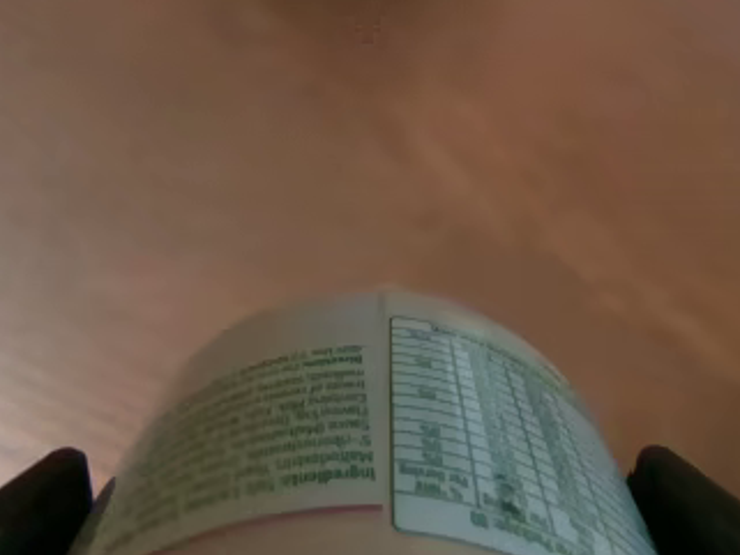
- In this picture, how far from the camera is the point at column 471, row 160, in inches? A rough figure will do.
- 13 in.
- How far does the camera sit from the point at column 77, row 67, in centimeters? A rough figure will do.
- 25 cm.
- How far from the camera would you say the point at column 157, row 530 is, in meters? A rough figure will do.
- 0.07 m.
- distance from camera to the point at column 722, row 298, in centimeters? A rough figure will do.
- 43 cm.
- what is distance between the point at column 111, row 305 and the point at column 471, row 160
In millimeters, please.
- 164 mm.
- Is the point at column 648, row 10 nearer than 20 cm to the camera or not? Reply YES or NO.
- NO.
